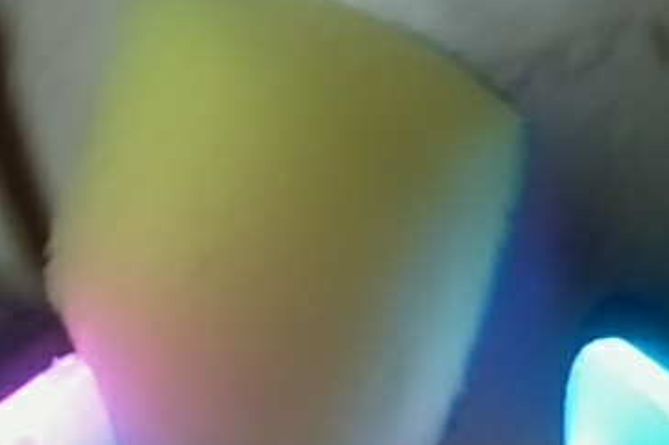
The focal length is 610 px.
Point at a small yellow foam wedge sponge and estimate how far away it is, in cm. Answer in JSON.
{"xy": [287, 312], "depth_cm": 7.2}
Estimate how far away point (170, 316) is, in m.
0.073
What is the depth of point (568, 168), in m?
0.072
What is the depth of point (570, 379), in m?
0.073
